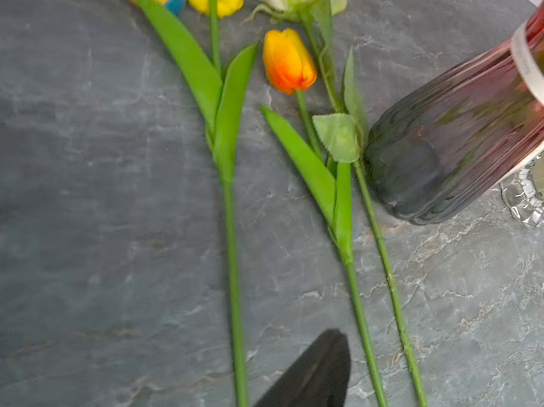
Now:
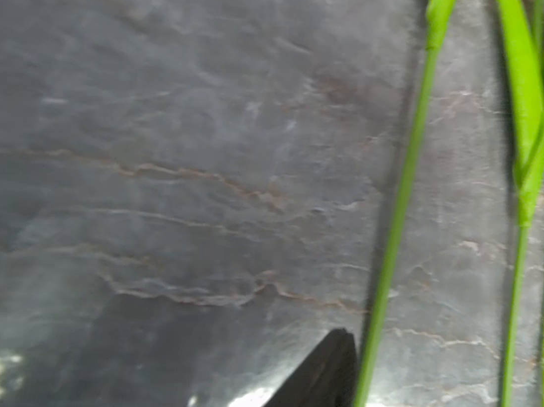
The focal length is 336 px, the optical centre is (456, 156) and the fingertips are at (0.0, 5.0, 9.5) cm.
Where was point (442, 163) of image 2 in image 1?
[266, 249]
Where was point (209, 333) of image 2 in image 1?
out of view
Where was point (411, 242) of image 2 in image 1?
[257, 313]
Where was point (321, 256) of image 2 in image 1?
[181, 352]
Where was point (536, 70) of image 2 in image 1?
[318, 158]
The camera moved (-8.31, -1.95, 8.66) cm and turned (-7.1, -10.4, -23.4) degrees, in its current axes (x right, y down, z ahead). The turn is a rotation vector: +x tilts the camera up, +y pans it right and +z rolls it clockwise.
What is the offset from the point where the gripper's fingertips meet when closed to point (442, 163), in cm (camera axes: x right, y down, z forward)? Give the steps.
Same point in image 1: (266, 249)
Lens distortion: small
Without the rotation = (266, 249) rotated by (7.1, 10.4, 23.4) degrees = (329, 138)
Parallax in x = 329 - 442 = -113 px
Pixels from centre = 329 - 456 = -127 px
Depth = (focal length × move right - pixels from centre × move ahead) / parallax = (336 × (-8.31) - (-127) × 8.66) / (-113) = (-2792.16 - (-1099.82)) / (-113) = -1692.34 / (-113) = 15.0 cm
Right of the camera = (x - centre x) × depth / focal length = (442 - 456) × 15.0 / 336 = -0.6 cm
Down from the camera = (y - centre y) × depth / focal length = (163 - 156) × 15.0 / 336 = 0.3 cm
From the fingertips = (right, down, depth) - fingertips = (-0.6, 0.3, 15.0) - (0.0, 5.0, 9.5) = (-0.6, -4.7, 5.5) cm
Between the fingers? no
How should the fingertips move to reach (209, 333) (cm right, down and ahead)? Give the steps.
Same point in image 1: out of view, so can't triangulate
Depth by eye ≈ 10.2 cm
Right of the camera ≈ -7.6 cm
Down from the camera ≈ 5.1 cm
From the fingertips = (right, down, depth) - fingertips = (-7.6, 5.1, 10.2) - (0.0, 5.0, 9.5) = (-7.6, 0.1, 0.7) cm
Between the fingers? no
